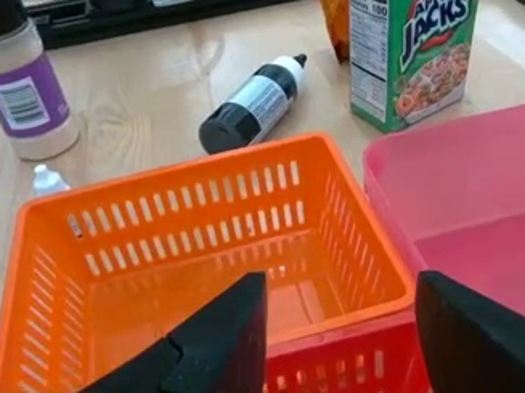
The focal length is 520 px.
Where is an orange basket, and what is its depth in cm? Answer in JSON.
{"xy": [135, 246], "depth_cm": 26.9}
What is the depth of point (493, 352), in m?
0.073
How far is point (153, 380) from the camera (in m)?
0.062
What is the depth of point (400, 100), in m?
0.333
